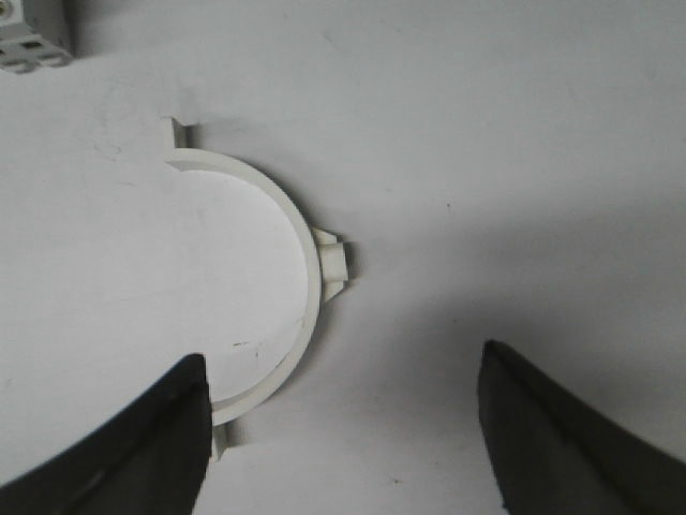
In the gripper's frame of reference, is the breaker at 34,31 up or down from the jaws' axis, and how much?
up: 7.6 cm
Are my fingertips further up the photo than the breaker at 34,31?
no
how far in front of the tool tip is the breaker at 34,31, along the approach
14.7 cm
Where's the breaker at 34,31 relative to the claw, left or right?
left
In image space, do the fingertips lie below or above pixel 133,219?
below
